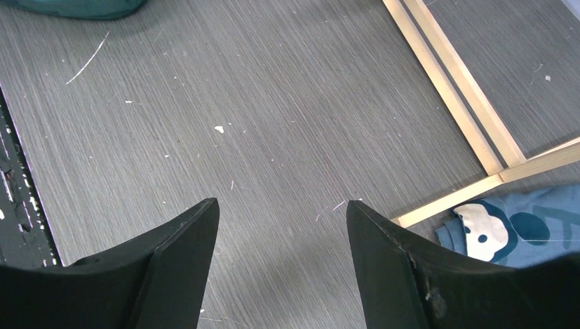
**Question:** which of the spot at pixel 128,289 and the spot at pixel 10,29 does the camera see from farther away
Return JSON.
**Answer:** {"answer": "spot at pixel 10,29"}

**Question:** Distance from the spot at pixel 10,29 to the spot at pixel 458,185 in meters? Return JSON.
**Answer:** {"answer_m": 0.543}

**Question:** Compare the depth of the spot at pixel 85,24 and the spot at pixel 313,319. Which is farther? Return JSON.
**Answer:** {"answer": "spot at pixel 85,24"}

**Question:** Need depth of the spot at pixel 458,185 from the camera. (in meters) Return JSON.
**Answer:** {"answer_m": 0.341}

